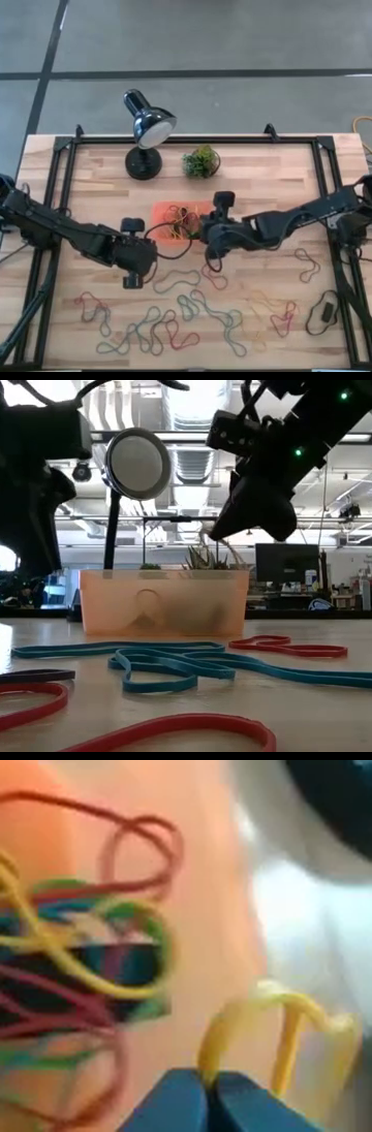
**Question:** How far is point column 13, row 937 from where the picture was taken? (in cm)
**Answer:** Approximately 19.4 centimeters

**Question:** Which one's nearer, point column 44, row 999 or point column 270, row 806?
**Answer:** Point column 44, row 999

**Question:** In this picture, how far from the camera is point column 160, row 777? (in cm)
**Answer:** Approximately 29.8 centimeters

**Question:** What is the distance between the camera and point column 346, row 940? (in cm)
**Answer:** Approximately 34.0 centimeters

